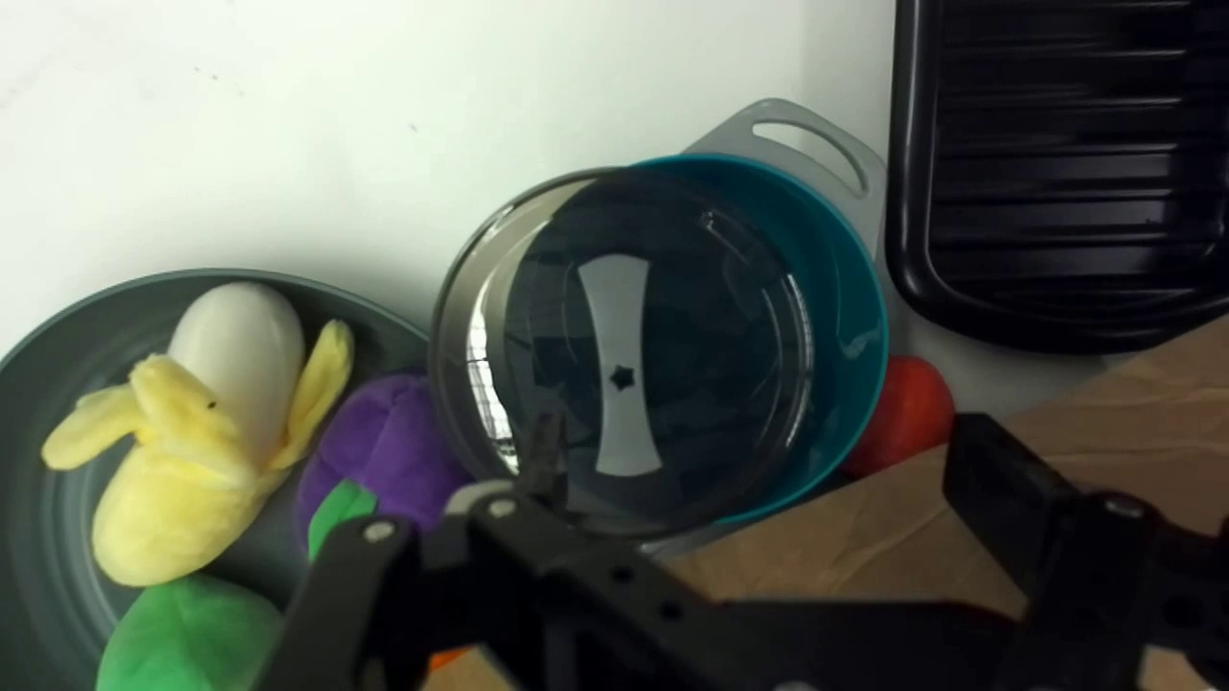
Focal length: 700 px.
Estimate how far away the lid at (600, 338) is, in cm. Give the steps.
Actual span ≈ 11.0 cm
Endpoints: (452, 268), (796, 432)
Span in the image = √((796 − 452)² + (432 − 268)²) = 381 px
Distance from the camera = focal length × actual span ÷ span in the image = 700 × 11.0 ÷ 381 = 20.2 cm
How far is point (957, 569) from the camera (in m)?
0.199
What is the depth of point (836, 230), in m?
0.203
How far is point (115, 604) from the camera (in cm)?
31.3
